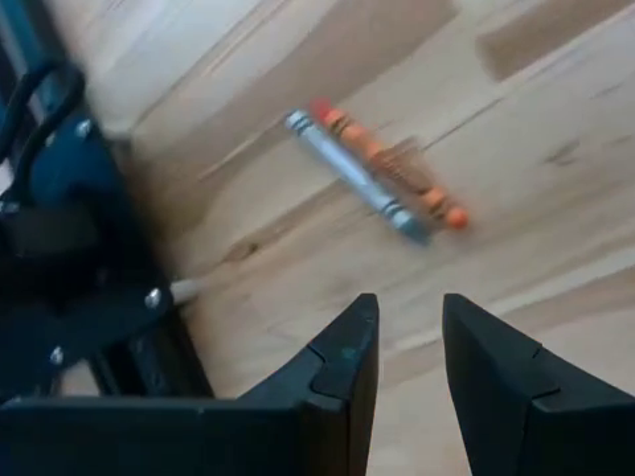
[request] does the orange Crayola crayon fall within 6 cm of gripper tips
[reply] No.
